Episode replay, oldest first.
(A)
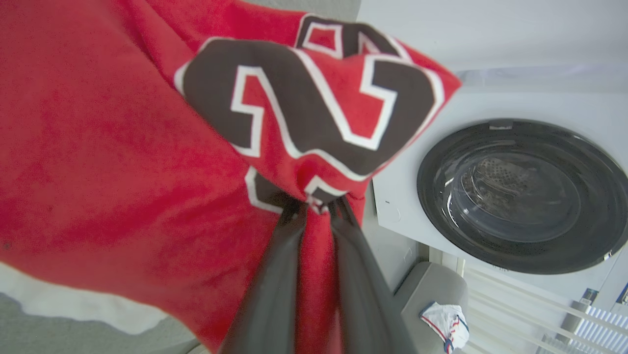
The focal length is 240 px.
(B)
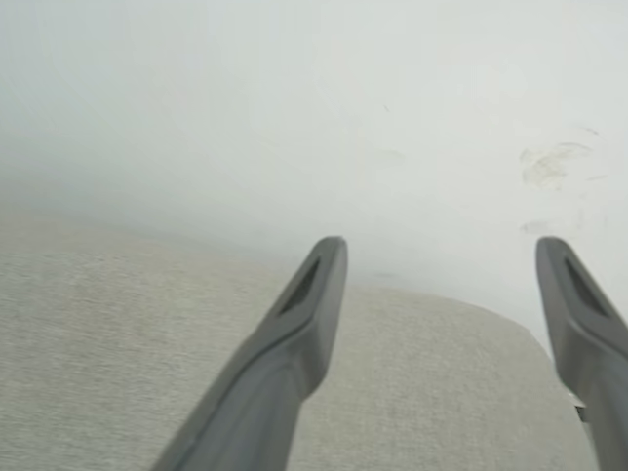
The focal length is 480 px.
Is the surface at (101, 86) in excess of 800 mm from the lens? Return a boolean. False
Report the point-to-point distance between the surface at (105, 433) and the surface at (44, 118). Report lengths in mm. 424
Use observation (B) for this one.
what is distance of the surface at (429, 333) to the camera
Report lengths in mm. 425
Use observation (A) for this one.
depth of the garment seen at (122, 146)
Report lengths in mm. 85
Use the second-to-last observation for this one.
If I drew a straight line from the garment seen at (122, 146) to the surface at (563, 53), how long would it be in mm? 840
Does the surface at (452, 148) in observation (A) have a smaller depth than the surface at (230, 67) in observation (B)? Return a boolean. False
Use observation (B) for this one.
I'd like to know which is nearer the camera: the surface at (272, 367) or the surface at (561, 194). surface at (272, 367)
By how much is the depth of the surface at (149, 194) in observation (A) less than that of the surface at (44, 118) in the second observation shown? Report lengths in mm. 518
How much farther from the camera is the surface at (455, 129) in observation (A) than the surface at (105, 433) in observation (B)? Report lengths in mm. 370
